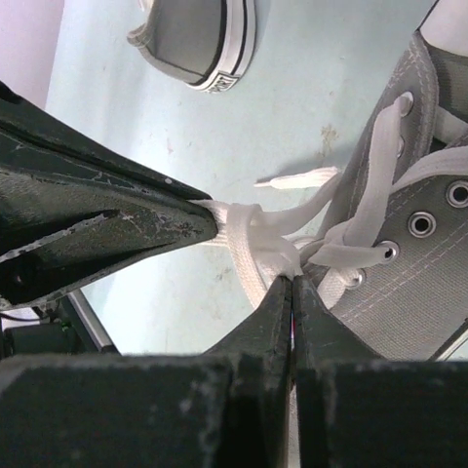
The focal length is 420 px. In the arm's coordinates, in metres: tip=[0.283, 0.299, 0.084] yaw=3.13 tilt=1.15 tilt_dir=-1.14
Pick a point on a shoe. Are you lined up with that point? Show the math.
Shoe: at (193, 39)
Where the gripper would land, going straight down: (402, 279)
Gap right in the picture ≈ -0.107 m
Gap up in the picture ≈ 0.146 m
Picture right, in the arm's axes = (cos(yaw), sin(yaw)) = (cos(3.13), sin(3.13)) = (-1.000, 0.012)
Picture up, in the arm's axes = (-sin(yaw), cos(yaw)) = (-0.012, -1.000)
Move = gap right × picture right + gap up × picture up = -0.107 × (-1.000, 0.012) + 0.146 × (-0.012, -1.000) = (0.105, -0.147) m
Goal = tip + move = (0.283, 0.299) + (0.105, -0.147) = (0.388, 0.152) m
Distance to move = √(0.105² + (-0.147)²) = 0.181 m
Lined up (within 0.02 m)? 0.181 ≥ 0.02, so no
